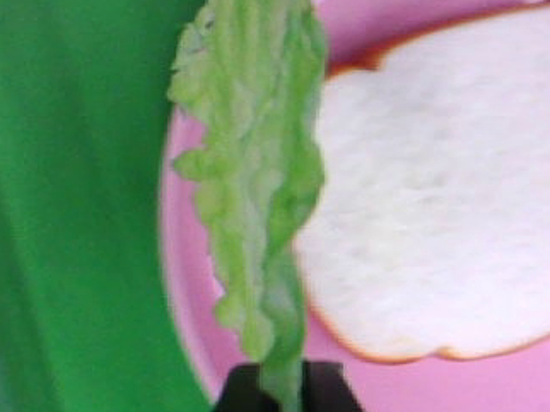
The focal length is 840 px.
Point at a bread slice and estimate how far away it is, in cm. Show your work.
Position in the image: (516, 192)
Edges: (476, 19), (541, 336)
Size in the image = sqrt((541 - 476)^2 + (336 - 19)^2) = 324 px
Actual size ≈ 9.6 cm
Distance = focal length * actual size / size in the image = 840 * 9.6 / 324 = 24.9 cm
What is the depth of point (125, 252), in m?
0.266
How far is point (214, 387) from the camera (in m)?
0.237
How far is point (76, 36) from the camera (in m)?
0.257
